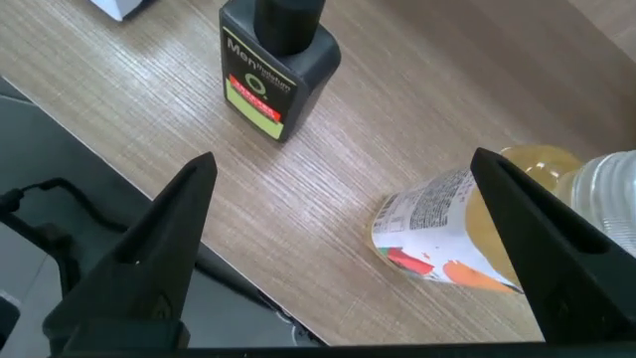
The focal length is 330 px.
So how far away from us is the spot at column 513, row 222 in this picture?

98 mm

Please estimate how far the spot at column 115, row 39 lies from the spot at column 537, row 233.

296 mm

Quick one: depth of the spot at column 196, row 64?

260 mm

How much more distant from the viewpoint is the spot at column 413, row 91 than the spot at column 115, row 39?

59 mm

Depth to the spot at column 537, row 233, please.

87 mm

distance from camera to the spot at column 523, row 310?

285 mm

